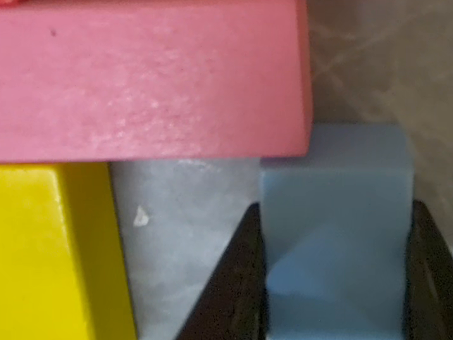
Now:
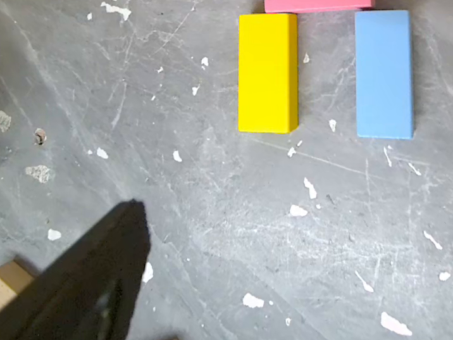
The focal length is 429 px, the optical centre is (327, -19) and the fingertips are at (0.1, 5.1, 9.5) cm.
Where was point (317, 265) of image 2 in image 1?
out of view
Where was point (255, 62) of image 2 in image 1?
out of view
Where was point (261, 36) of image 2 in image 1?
out of view
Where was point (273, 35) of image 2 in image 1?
[15, 217]
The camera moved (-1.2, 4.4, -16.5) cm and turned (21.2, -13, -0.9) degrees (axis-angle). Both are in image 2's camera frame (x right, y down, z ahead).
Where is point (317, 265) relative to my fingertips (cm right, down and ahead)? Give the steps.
Same point in image 1: out of view, so can't triangulate
Depth by eye ≈ 23.2 cm
Right of the camera ≈ -0.6 cm
Down from the camera ≈ 14.3 cm
Offset = (right, down, depth) − fingertips = (-0.6, 14.3, 23.2) − (0.1, 5.1, 9.5) = (-0.7, 9.2, 13.7) cm
Between the fingers? no
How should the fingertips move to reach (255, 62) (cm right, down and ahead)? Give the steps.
Same point in image 1: out of view, so can't triangulate
Depth by eye ≈ 23.8 cm
Right of the camera ≈ -4.0 cm
Down from the camera ≈ 4.2 cm
Offset = (right, down, depth) − fingertips = (-4.0, 4.2, 23.8) − (0.1, 5.1, 9.5) = (-4.1, -0.9, 14.3) cm
Between the fingers? no
